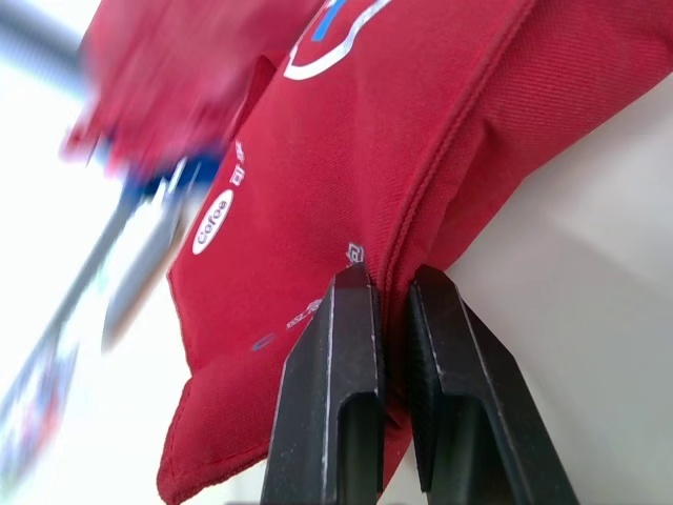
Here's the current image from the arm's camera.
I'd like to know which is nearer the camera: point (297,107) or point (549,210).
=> point (549,210)
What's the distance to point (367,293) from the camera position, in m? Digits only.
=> 0.072
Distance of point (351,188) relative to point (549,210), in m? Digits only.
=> 0.057
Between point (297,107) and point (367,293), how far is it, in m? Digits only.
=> 0.091
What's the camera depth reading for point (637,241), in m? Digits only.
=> 0.097
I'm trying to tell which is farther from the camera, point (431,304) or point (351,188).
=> point (351,188)
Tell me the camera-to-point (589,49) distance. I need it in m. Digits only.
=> 0.082
